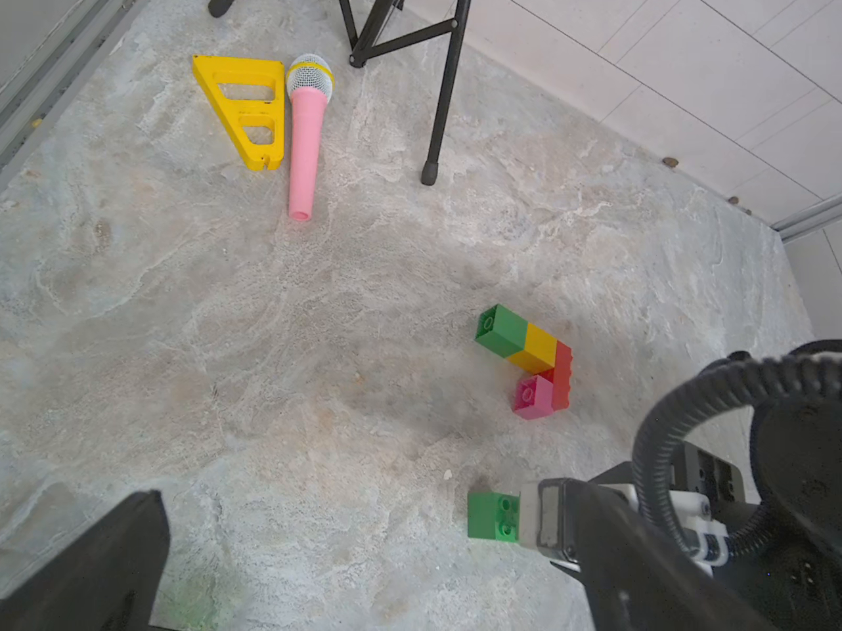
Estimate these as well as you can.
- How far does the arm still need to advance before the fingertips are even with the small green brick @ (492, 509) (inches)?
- 6.4 in
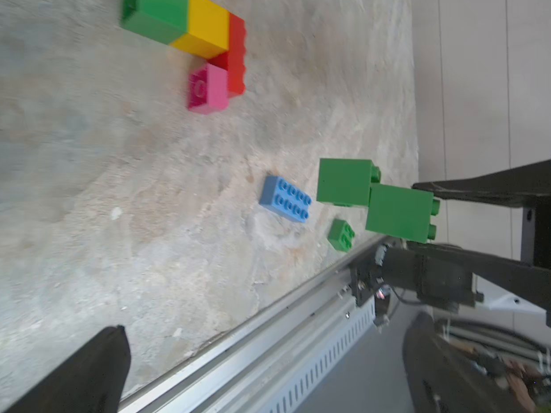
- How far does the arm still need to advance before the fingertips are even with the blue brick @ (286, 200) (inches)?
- 8.1 in
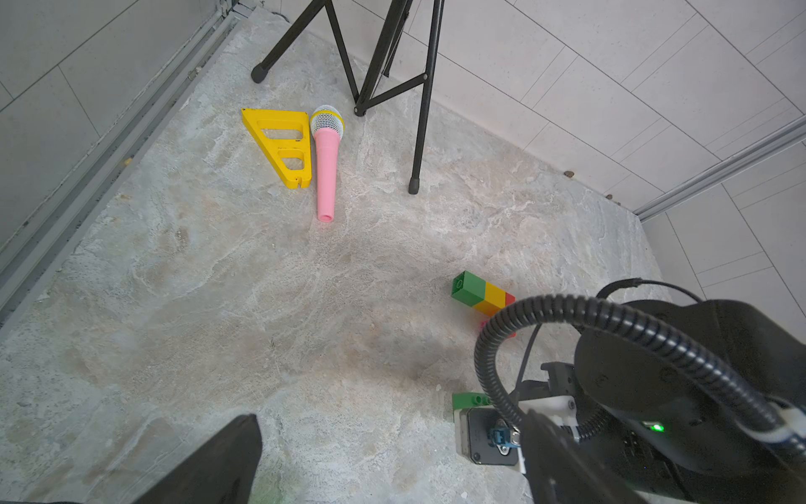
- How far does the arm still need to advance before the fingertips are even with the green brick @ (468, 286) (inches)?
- 11.3 in
